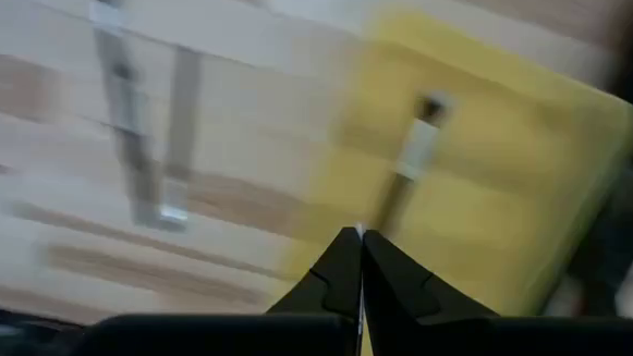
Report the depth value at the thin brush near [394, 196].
30.8 centimetres
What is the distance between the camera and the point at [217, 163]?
30.7 centimetres
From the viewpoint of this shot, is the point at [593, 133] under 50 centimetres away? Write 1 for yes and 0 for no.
1
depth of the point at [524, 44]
27.3 centimetres
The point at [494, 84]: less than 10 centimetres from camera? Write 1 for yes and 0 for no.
0
